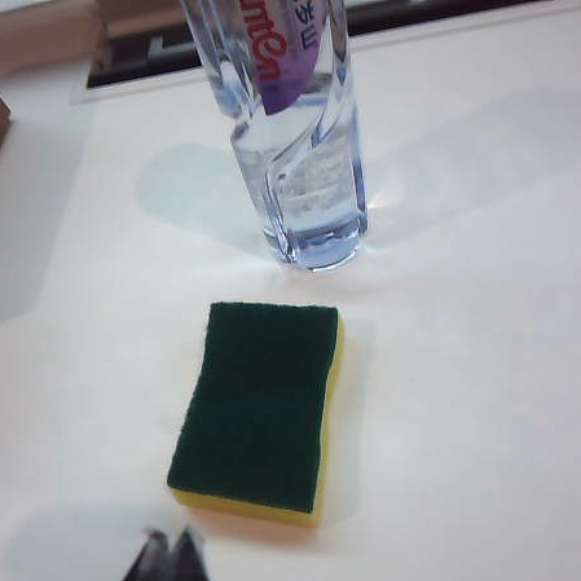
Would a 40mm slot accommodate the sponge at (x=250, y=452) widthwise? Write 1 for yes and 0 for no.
0

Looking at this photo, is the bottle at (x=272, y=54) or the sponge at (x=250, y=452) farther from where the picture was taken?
The sponge.

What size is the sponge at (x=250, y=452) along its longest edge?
104mm.

